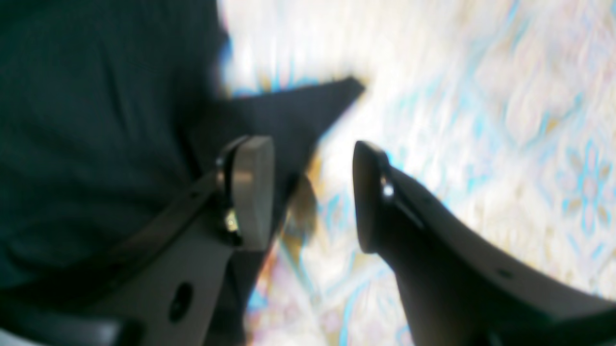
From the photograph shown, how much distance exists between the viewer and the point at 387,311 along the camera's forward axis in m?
0.16

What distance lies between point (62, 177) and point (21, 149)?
0.03 metres

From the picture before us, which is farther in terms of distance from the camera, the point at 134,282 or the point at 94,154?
the point at 94,154

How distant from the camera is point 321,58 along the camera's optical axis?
0.608ft

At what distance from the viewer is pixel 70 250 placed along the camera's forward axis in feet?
0.50

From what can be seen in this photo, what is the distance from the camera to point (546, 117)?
0.617ft

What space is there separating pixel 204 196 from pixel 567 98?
0.26m

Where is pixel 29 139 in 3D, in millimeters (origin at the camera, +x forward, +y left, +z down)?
(154, 166, -20)

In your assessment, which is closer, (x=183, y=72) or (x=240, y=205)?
(x=240, y=205)

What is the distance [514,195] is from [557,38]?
0.13 m

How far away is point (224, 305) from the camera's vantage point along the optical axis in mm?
158

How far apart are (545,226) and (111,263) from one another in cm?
23.4

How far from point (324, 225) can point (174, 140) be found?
112mm

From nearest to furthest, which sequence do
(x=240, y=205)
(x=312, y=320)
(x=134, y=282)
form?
(x=134, y=282) → (x=240, y=205) → (x=312, y=320)

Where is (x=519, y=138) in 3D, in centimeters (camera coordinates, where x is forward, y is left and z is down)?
(18.4, -14.9, -2.5)

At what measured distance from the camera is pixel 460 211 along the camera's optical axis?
0.17 meters

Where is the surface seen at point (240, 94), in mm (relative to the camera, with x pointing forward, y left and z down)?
(178, 46, -53)

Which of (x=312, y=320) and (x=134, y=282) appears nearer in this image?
(x=134, y=282)

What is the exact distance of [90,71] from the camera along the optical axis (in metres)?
0.17

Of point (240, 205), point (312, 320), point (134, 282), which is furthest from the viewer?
point (312, 320)

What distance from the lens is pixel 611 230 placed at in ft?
0.58

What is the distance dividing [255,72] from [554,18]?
23.6cm

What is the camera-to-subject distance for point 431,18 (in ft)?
0.64
